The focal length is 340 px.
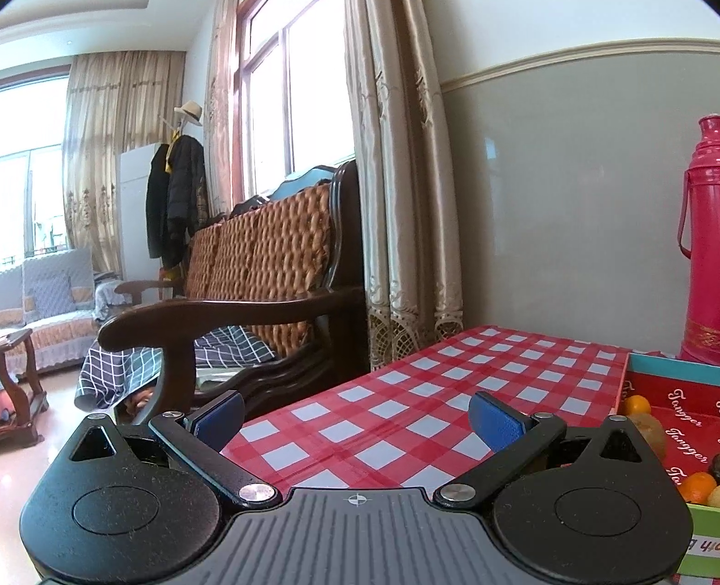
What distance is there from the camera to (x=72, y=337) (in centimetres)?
172.5

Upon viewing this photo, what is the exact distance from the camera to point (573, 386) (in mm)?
352

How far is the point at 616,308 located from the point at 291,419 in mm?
552

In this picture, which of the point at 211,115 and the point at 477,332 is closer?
the point at 477,332

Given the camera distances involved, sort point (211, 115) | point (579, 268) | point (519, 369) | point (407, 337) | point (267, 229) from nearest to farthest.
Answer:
point (519, 369)
point (579, 268)
point (407, 337)
point (267, 229)
point (211, 115)

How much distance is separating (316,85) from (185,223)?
4.039 ft

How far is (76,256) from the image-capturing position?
2.18 meters

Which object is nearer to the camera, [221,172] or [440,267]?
[440,267]

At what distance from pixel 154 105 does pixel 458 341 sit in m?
3.79

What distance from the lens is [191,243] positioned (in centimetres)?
197.8

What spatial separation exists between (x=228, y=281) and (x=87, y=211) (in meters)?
2.41

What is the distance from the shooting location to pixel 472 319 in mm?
725

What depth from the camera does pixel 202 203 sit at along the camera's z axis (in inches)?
75.01

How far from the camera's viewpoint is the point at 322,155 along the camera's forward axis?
1222 millimetres

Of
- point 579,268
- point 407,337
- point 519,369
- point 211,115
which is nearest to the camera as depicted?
point 519,369

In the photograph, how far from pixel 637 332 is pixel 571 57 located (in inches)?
20.74

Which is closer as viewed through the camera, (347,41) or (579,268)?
(579,268)

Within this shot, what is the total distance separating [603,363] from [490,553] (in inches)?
19.53

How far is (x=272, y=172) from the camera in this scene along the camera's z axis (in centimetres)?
154.7

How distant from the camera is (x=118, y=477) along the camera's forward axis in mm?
52

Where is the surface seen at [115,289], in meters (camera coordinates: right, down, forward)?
(-1.443, -0.042, 1.654)

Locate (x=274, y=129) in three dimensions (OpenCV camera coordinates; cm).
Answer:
(-41.4, -80.0, 149.8)

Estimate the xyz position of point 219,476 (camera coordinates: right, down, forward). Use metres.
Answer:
(-0.031, 0.040, 0.062)
